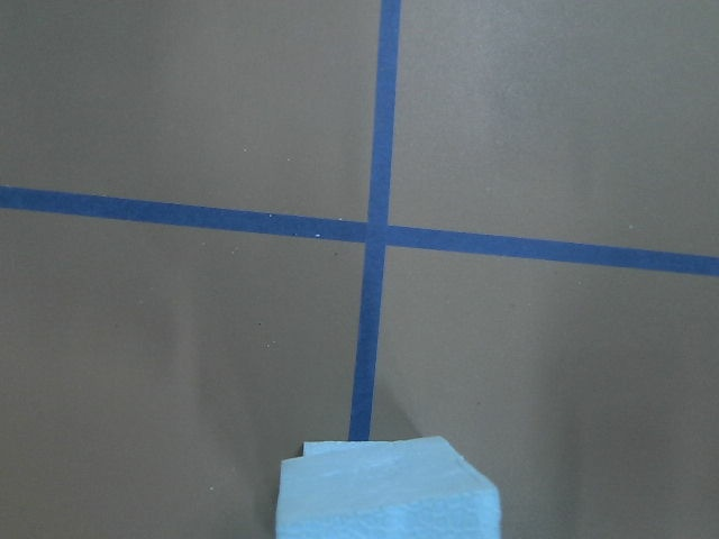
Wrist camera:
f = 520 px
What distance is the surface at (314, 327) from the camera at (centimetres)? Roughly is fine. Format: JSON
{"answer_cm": 25}
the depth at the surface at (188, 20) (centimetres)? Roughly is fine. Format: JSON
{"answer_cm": 25}
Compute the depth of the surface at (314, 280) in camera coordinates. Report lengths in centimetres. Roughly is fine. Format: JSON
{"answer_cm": 25}
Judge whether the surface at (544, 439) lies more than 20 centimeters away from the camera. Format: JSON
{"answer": true}
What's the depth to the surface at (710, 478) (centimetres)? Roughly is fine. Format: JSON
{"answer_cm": 27}
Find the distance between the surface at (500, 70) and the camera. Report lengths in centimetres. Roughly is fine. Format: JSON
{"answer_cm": 27}
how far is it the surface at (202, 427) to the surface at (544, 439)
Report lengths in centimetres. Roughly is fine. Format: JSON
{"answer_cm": 17}
